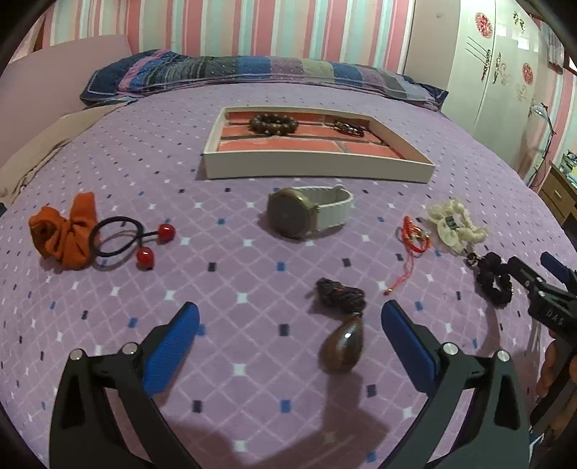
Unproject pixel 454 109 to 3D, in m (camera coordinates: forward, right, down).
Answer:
(1.019, 1.147, -0.880)

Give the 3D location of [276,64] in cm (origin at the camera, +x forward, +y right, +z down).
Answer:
(85.0, -6.2, -84.4)

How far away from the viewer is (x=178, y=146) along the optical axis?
12.36 inches

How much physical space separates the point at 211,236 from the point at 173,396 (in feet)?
0.427

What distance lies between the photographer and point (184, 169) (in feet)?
0.849

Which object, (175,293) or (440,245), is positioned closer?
(175,293)

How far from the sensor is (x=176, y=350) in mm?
80

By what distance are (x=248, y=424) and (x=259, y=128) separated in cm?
39.6

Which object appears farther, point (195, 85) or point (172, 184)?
point (195, 85)

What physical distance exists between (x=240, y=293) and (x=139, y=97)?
3.849ft

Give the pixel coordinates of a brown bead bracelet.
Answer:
(273, 123)

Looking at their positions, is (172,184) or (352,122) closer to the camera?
(172,184)

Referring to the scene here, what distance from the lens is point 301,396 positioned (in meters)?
0.106

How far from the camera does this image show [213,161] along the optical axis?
0.755ft

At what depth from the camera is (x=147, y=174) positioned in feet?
0.807

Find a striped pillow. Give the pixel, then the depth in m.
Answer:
[252, 72], 0.845 m

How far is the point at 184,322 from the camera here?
0.093 metres

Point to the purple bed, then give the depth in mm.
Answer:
(144,162), 272 mm

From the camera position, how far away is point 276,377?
0.112 metres

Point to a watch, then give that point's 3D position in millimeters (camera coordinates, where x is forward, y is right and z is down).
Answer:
[307, 213], at (173, 14, -18)

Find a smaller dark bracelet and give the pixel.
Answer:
(348, 127)

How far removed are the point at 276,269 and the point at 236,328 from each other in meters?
0.054

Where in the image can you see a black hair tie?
(119, 236)
